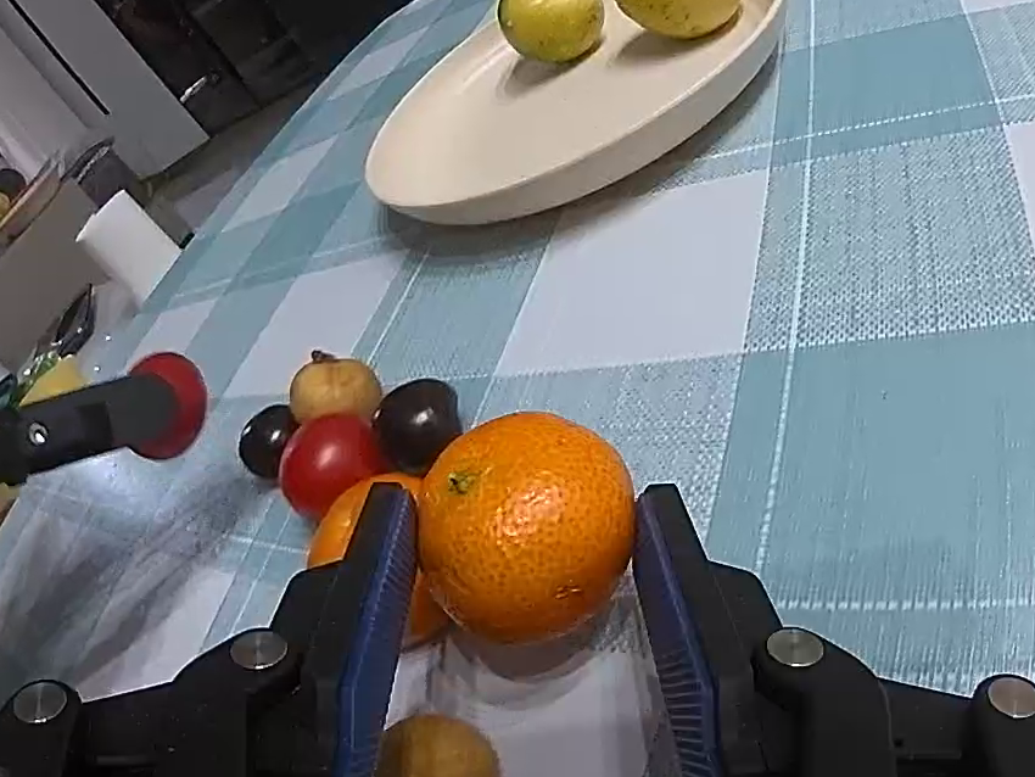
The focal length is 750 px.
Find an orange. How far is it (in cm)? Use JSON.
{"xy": [531, 503], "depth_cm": 11.2}
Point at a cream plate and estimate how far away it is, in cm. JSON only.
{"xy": [497, 134], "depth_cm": 33.2}
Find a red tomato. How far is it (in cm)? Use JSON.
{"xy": [335, 448], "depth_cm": 19.4}
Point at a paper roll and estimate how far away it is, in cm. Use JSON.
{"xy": [132, 250], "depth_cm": 67.0}
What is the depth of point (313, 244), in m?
0.371
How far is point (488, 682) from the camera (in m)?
0.149
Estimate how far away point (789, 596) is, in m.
0.128
